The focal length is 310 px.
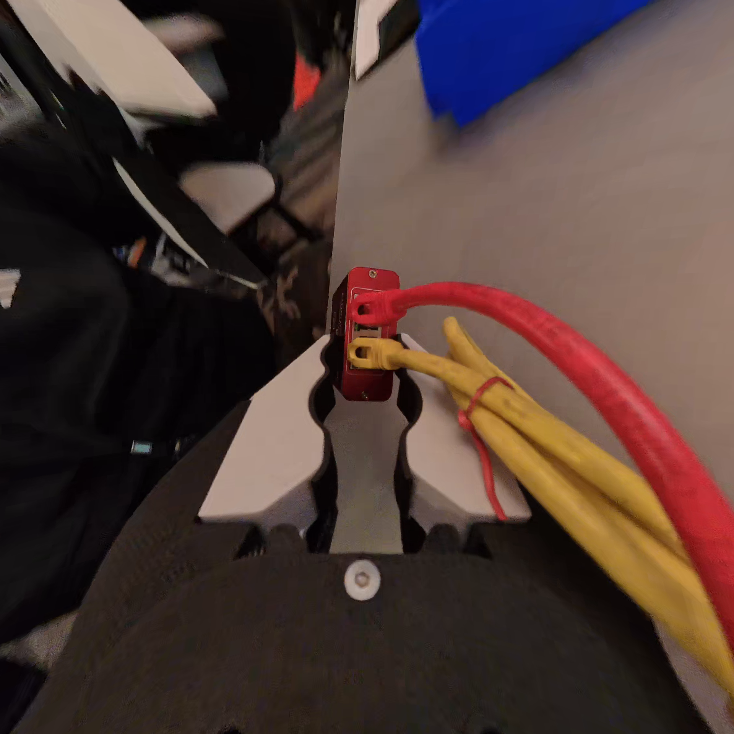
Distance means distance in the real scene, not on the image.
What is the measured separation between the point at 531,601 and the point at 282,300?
0.427 meters

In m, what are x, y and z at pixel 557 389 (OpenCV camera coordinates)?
(0.122, 0.014, 0.196)

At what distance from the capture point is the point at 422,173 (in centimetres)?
35.9

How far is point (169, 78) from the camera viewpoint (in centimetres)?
7.7

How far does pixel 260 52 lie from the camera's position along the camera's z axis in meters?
0.138

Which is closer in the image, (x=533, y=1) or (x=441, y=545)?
(x=441, y=545)

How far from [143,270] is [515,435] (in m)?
0.404

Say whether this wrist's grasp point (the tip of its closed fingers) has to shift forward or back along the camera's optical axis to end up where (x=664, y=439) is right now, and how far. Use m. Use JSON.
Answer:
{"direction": "back", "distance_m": 0.113}

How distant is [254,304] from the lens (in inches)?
17.68

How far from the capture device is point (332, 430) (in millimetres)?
301

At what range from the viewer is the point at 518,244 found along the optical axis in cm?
25.0

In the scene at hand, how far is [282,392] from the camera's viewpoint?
3.76 inches

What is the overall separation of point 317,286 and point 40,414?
0.294 meters

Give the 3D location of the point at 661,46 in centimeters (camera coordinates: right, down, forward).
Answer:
(22.6, -24.6, 23.6)

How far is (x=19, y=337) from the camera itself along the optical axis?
9.48 inches

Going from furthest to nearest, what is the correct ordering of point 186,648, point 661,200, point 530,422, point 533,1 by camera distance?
point 533,1 → point 661,200 → point 530,422 → point 186,648

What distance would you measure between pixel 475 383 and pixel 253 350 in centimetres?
34.7

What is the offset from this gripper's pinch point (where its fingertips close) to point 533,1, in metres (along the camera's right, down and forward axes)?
(0.136, -0.284, 0.099)

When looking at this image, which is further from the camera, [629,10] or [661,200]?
[629,10]

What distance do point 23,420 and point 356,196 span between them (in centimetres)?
42.4

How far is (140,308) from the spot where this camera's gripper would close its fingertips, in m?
0.257

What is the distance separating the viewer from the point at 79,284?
27.2 cm

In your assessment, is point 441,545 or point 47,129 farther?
point 47,129

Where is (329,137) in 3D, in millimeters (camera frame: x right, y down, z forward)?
(-282, -1737, 2330)

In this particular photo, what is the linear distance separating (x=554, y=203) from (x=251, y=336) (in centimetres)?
34.0

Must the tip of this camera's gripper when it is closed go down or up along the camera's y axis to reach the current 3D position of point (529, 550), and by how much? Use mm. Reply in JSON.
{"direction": "down", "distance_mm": 49}

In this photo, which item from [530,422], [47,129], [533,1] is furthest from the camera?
[47,129]
